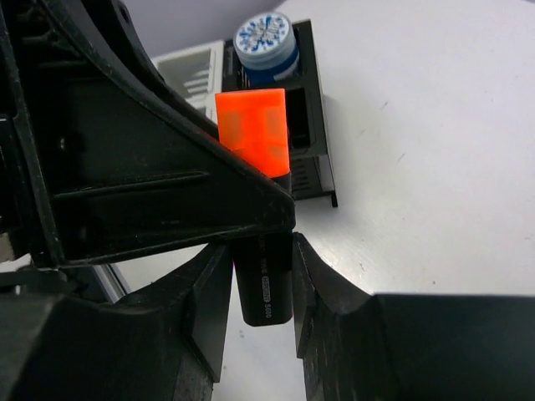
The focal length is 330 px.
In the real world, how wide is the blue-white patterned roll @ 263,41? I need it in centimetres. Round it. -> About 6cm.
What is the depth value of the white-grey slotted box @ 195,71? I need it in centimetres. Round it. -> About 43cm.
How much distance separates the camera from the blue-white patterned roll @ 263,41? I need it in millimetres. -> About 333mm.
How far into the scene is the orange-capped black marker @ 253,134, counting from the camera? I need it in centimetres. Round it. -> About 12cm.
